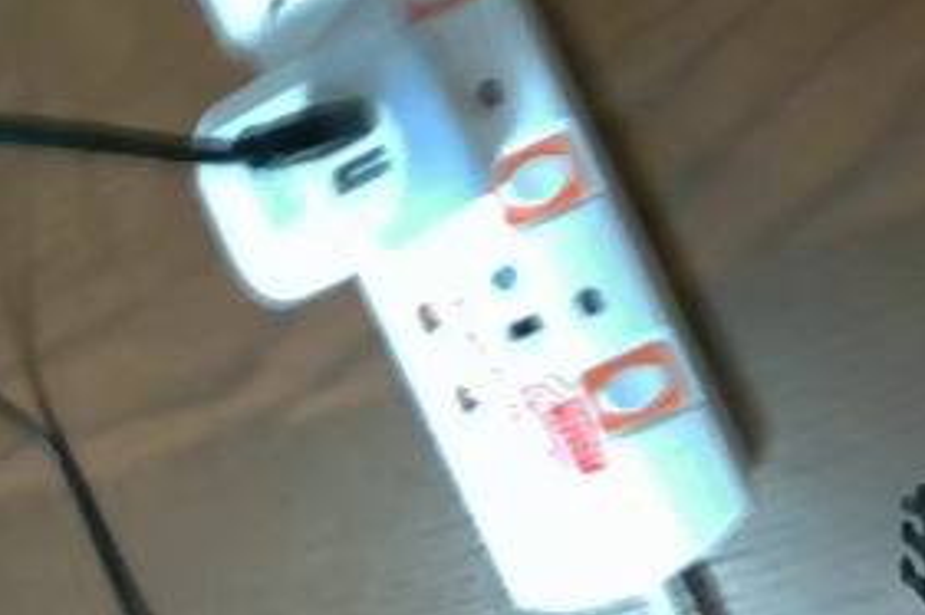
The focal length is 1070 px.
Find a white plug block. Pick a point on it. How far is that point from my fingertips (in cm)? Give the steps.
Where the fingertips would meet: pixel (346, 597), depth ≈ 9.5 cm
White plug block: pixel (590, 485), depth ≈ 26.0 cm
Ahead = object depth - fingertip depth = 26.0 - 9.5 = 16.5 cm
Right of the fingertips ≈ 5.9 cm
Down from the fingertips ≈ 3.3 cm
Straight-line distance = sqrt(ahead^2 + right^2 + down^2) = sqrt(16.5^2 + 5.9^2 + 3.3^2) = 17.8 cm
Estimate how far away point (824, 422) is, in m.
0.26
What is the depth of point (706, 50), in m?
0.26
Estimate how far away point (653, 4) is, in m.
0.26
